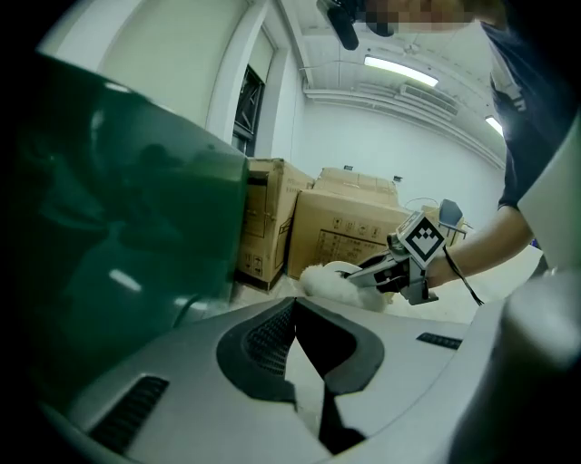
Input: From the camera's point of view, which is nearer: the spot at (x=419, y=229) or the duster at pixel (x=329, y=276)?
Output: the spot at (x=419, y=229)
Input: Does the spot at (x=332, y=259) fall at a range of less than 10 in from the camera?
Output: no
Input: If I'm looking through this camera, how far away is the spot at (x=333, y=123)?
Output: 243.3 cm
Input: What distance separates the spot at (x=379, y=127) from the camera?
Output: 223.1 cm
